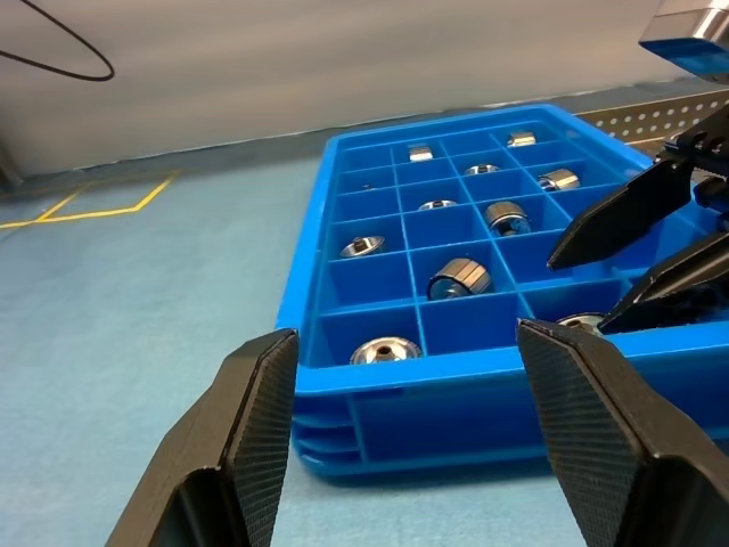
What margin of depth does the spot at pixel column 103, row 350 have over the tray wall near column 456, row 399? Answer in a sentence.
It's 132 mm deeper.
